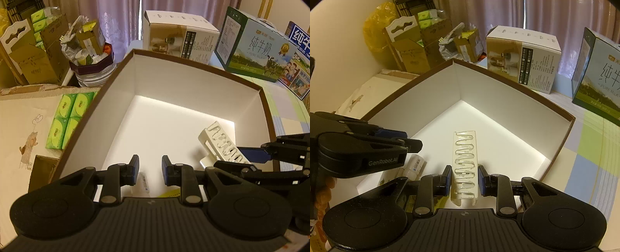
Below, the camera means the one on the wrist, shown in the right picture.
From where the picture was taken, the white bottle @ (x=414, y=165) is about 9.5 in away.
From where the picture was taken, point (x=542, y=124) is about 7.9 in away.
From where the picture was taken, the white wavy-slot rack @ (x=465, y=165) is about 5.2 in away.
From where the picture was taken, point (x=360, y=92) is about 41.2 in away.
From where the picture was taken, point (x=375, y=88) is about 40.0 in away.
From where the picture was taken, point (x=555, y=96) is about 12.9 in away.
